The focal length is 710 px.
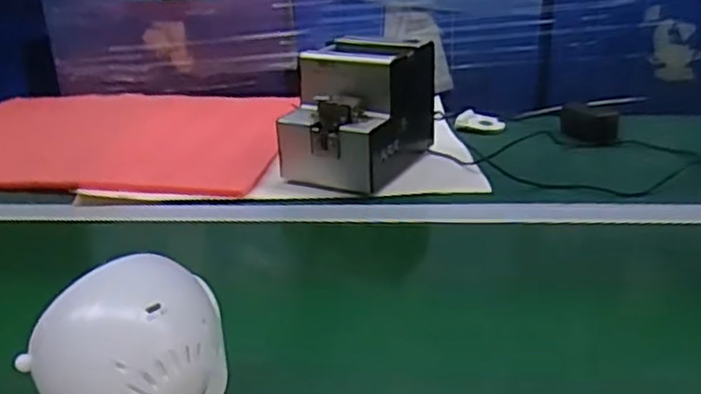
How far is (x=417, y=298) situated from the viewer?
4.312ft

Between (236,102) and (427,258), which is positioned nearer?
(236,102)

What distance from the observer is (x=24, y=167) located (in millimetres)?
994

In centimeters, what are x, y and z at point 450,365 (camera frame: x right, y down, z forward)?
(18.7, 31.4, 131.6)

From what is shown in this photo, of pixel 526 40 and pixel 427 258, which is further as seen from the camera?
pixel 427 258

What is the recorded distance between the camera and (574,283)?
134.0cm

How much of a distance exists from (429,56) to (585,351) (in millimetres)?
744

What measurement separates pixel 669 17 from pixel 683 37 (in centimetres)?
4.1

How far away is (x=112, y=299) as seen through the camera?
1.287 ft

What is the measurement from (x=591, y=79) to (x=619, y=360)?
534 mm

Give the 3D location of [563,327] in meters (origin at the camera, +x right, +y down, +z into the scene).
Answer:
(0.401, 0.245, 1.326)

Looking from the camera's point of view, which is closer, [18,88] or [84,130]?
[84,130]

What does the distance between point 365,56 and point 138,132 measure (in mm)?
443

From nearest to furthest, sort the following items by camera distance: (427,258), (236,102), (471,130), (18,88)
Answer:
(471,130) < (236,102) < (427,258) < (18,88)

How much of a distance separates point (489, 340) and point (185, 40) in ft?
2.51

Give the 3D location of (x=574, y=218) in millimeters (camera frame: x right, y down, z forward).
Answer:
(254, 24, 802)

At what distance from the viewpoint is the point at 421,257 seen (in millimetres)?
1312

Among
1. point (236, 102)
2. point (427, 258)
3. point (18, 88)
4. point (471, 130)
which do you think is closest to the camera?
point (471, 130)

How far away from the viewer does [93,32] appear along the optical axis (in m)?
1.17

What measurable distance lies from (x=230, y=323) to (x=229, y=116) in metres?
0.38

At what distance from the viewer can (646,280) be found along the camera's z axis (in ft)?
4.36

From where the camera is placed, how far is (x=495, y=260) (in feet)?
4.35

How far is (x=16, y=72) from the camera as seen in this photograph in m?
2.19
